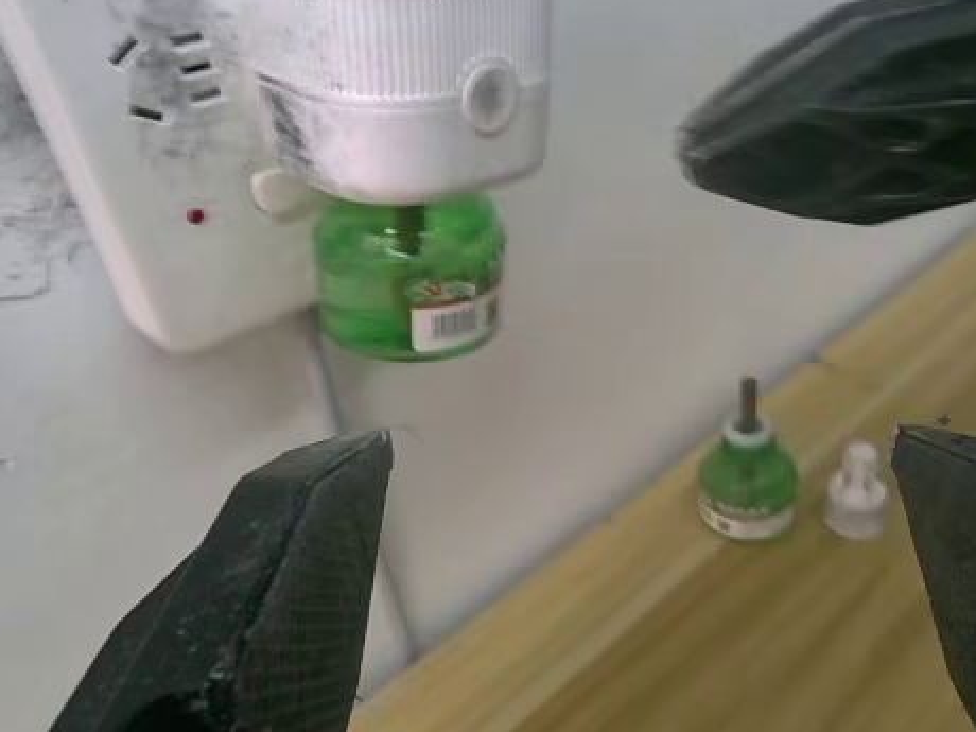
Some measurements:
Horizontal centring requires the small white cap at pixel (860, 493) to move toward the left.
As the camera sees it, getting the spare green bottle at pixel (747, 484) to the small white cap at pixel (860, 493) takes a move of 2 in to the right, 0 in down and 0 in back.
